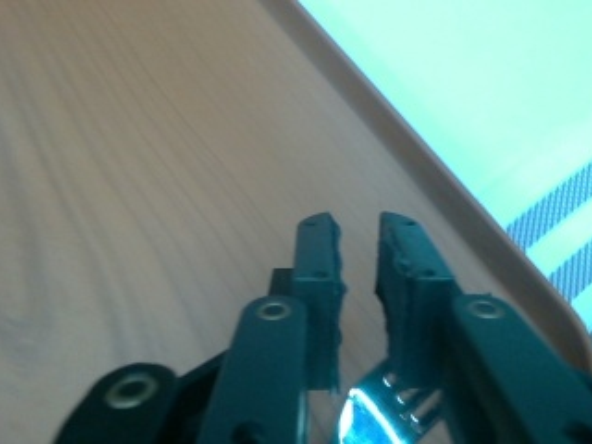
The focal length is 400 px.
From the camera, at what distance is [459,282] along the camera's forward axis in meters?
0.138

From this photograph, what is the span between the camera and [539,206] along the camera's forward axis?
0.149m

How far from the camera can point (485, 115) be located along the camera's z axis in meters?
0.163

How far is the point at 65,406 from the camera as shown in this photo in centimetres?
13.1

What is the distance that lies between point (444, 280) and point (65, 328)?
4.96 inches

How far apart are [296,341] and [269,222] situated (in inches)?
3.52

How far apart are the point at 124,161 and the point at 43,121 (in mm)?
39

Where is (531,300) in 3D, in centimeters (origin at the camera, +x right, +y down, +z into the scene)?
(7.9, 2.6, 12.9)

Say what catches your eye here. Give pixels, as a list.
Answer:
- bright tines (378, 409)

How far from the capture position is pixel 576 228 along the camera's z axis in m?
0.146

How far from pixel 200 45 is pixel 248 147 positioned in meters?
0.054

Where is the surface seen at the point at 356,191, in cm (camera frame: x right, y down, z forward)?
(2.3, -1.2, 15.1)

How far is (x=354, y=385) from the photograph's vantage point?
0.356 ft

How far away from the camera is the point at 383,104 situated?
0.491ft

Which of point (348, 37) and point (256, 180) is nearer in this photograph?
point (256, 180)

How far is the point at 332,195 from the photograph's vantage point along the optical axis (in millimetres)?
151

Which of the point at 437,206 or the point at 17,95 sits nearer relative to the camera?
the point at 437,206

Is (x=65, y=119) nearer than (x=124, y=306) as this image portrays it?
No
